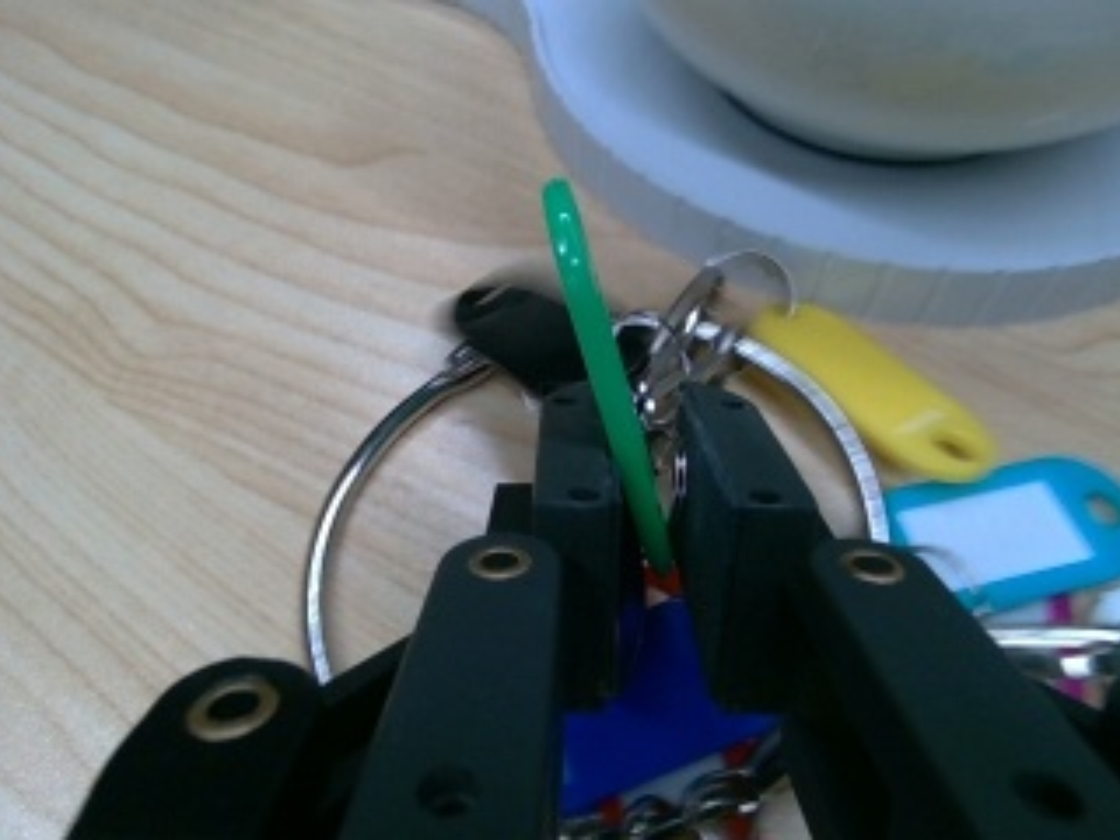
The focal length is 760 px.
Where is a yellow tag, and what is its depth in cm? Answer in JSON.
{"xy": [873, 386], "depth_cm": 13.4}
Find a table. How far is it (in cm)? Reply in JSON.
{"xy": [50, 351], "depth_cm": 14.5}
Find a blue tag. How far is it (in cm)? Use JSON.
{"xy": [1013, 516], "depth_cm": 11.9}
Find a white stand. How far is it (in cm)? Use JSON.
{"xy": [890, 225], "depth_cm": 14.2}
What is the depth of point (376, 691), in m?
0.067
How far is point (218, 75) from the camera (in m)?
0.193
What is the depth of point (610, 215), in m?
0.163
